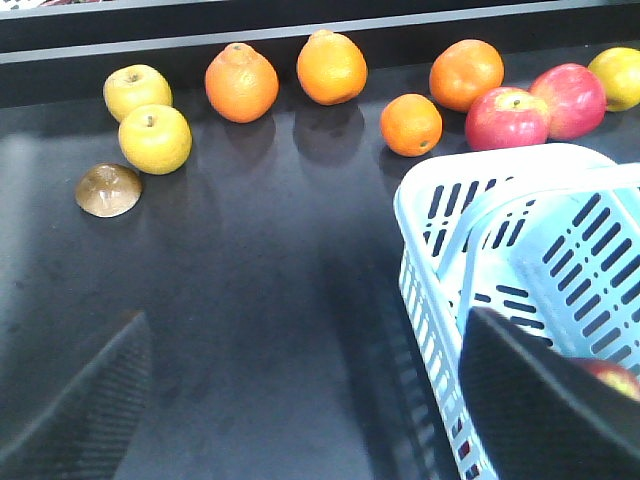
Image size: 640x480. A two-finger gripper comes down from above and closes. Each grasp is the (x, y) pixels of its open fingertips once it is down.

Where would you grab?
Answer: [[375, 120], [446, 128]]

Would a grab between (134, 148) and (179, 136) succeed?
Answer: No

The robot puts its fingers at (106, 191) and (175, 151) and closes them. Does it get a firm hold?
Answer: No

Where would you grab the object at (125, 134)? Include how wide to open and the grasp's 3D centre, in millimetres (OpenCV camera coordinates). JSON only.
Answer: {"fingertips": [[118, 151], [194, 133]], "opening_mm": 90, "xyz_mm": [-182, -92, 592]}

